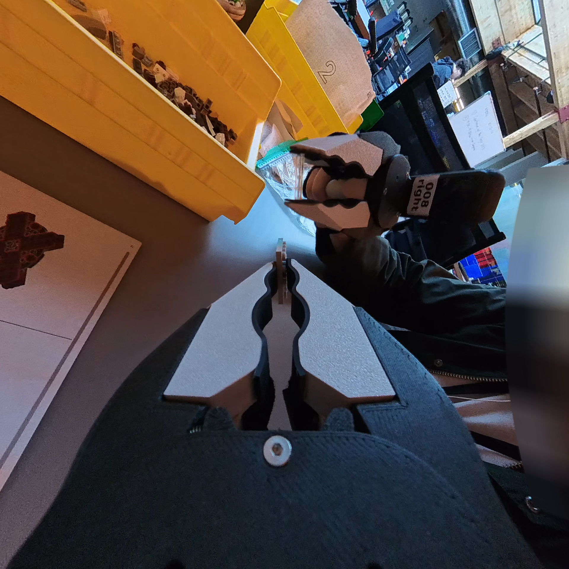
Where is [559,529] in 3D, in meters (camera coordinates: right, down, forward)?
(0.259, 0.231, 0.225)

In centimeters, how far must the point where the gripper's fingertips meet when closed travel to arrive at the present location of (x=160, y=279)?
14.0

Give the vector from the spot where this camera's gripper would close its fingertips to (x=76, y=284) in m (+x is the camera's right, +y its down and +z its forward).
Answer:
(-0.157, 0.014, 0.029)

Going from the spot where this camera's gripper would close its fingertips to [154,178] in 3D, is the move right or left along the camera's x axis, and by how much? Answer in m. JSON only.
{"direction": "left", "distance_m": 0.129}

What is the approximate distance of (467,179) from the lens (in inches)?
8.24

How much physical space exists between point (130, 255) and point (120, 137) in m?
0.10

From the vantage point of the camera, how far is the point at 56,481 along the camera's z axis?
0.14 meters

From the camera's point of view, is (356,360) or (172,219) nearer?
(356,360)

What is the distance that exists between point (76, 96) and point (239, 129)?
236mm

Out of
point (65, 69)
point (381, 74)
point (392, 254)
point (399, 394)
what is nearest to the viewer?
point (399, 394)

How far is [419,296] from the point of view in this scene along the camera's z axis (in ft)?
1.44

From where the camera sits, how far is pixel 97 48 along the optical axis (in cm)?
14.6

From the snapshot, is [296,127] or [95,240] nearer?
[95,240]

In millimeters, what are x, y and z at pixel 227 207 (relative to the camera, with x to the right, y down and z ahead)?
(-62, -84, 261)

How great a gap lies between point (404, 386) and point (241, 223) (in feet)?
0.99

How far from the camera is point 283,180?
1.408 feet

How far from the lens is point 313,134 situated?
1.660ft

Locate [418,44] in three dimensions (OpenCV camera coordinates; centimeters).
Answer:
(269.2, -481.1, 478.2)

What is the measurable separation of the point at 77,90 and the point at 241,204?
143 millimetres

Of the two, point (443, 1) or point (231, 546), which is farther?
point (443, 1)

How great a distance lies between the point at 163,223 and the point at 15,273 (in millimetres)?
118

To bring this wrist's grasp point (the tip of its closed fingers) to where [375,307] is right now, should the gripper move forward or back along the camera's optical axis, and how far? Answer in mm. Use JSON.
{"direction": "forward", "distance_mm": 322}

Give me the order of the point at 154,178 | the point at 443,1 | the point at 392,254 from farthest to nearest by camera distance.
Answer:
the point at 443,1, the point at 392,254, the point at 154,178

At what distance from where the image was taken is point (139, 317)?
205 mm

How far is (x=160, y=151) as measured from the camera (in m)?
0.21

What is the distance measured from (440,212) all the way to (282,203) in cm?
25.4

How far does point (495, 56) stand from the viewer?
5.00 metres
